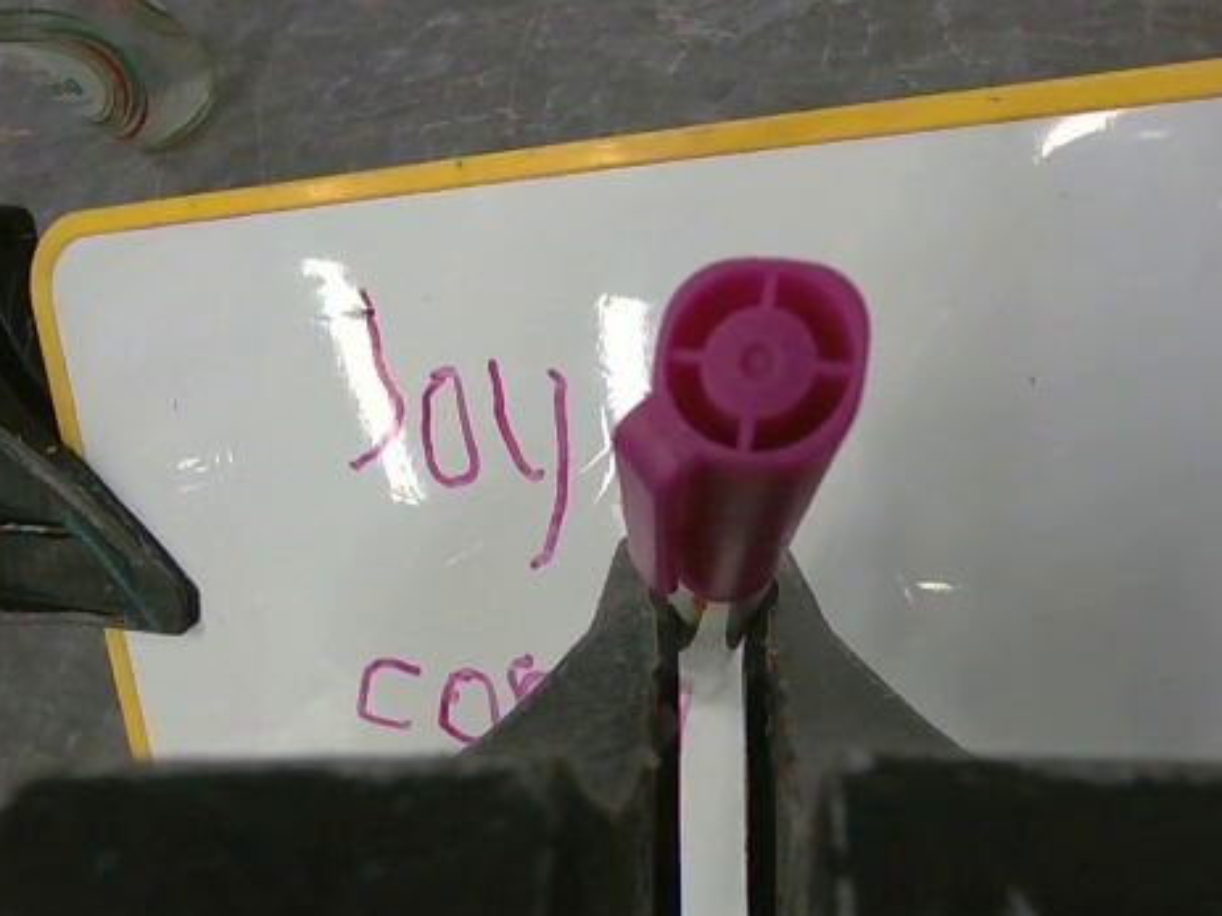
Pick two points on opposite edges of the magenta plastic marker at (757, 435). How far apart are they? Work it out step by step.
True size ≈ 1.2 cm
Opposite edges: (652, 391), (827, 465)
Size in pixels = √((827 − 652)² + (465 − 391)²) = 190 px
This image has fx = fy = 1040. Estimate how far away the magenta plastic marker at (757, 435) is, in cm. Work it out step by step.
Distance from the camera = focal length × true size / size in pixels = 1040 × 1.2 / 190 = 6.6 cm
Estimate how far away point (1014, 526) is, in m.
0.18
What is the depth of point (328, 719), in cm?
24.7
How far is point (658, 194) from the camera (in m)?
0.19
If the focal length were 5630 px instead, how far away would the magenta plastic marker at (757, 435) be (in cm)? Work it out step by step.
Distance from the camera = focal length × true size / size in pixels = 5630 × 1.2 / 190 = 35.6 cm
